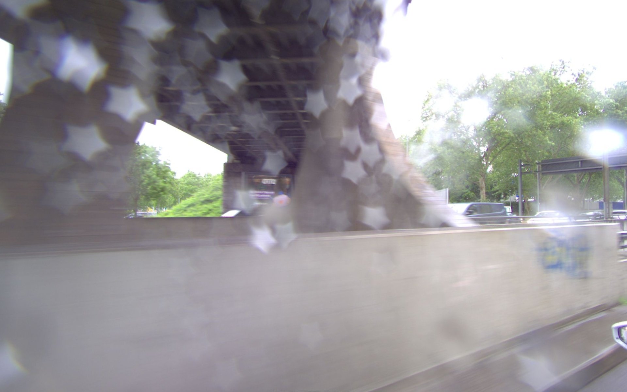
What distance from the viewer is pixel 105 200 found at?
2755 mm

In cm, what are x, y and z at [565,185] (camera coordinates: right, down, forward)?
(4709, -228, 6079)

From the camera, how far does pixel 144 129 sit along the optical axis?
5150mm

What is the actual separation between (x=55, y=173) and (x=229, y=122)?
13.6 metres

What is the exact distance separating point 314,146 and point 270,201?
55.1 ft

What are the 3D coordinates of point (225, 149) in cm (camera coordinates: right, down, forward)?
(-602, -313, 2129)

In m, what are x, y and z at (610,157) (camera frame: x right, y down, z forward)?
(32.17, -4.30, 35.14)

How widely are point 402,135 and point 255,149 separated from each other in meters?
48.7

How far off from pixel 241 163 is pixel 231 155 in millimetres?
1020

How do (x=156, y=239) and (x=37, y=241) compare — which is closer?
(x=37, y=241)

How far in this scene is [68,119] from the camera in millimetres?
3262

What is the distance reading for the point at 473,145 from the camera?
34.4 m

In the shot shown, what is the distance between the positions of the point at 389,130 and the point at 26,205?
5.21 metres

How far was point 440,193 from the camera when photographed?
121 ft

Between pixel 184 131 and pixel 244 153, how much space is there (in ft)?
25.4

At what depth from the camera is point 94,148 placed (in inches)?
126

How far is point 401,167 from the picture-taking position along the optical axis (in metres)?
5.56

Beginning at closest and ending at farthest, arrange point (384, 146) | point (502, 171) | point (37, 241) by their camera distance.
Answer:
point (37, 241) → point (384, 146) → point (502, 171)

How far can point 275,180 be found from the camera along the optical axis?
952 inches

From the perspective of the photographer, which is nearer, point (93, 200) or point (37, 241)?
point (37, 241)

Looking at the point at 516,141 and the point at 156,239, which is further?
the point at 516,141

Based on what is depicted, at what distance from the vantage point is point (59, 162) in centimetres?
290

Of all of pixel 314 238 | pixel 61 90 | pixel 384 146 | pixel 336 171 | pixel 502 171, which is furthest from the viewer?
pixel 502 171
